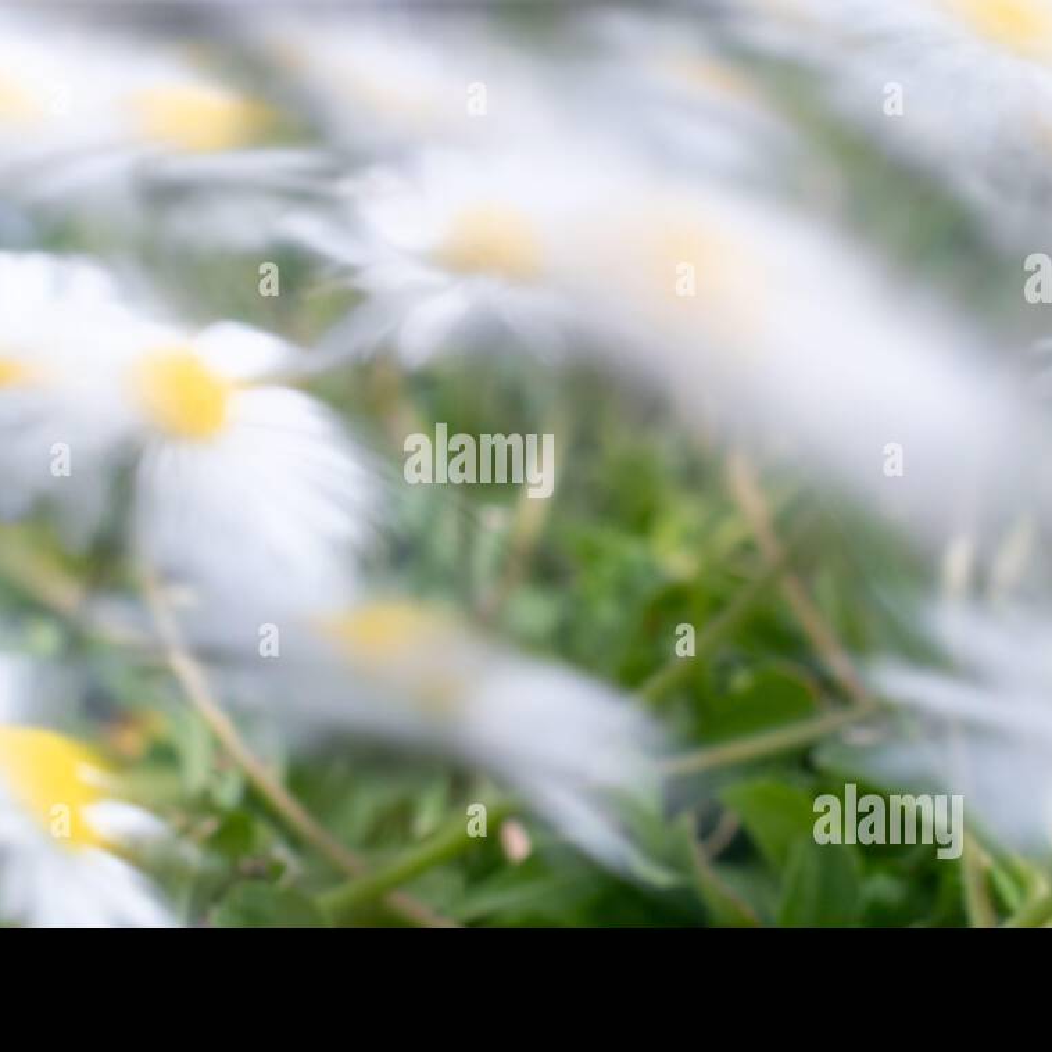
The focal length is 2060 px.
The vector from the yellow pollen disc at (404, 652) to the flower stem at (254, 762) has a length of 1 cm.
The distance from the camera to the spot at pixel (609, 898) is 11 cm.
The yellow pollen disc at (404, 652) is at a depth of 12 cm.
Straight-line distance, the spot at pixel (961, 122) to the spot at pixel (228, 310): 5 cm.
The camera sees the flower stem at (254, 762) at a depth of 12 cm.
